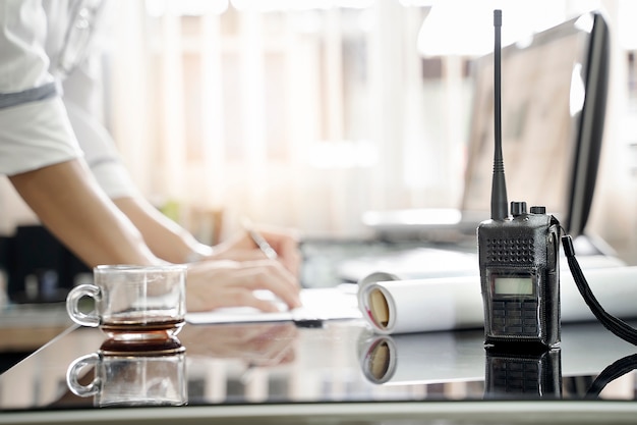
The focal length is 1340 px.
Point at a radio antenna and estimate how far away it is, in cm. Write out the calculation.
Position in the image: (498, 160)
Opposite edges: (496, 9), (500, 219)
Size in pixels = sqrt((500 - 496)**2 + (219 - 9)**2) = 210 px
Actual size ~ 18.7 cm
Depth = focal length * actual size / size in pixels = 1340 * 18.7 / 210 = 119.3 cm
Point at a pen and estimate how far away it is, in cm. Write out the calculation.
Position in the image: (259, 241)
Opposite edges: (243, 220), (275, 259)
Size in pixels = sqrt((275 - 243)**2 + (259 - 220)**2) = 50 px
Actual size ~ 7.4 cm
Depth = focal length * actual size / size in pixels = 1340 * 7.4 / 50 = 198.3 cm
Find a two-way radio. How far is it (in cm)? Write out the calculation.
Position in the image: (517, 255)
Opposite edges: (496, 10), (526, 340)
Size in pixels = sqrt((526 - 496)**2 + (340 - 10)**2) = 331 px
Actual size ~ 28.9 cm
Depth = focal length * actual size / size in pixels = 1340 * 28.9 / 331 = 117.0 cm
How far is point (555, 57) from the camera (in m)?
2.049
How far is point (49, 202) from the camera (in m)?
1.787
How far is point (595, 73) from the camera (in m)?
1.881
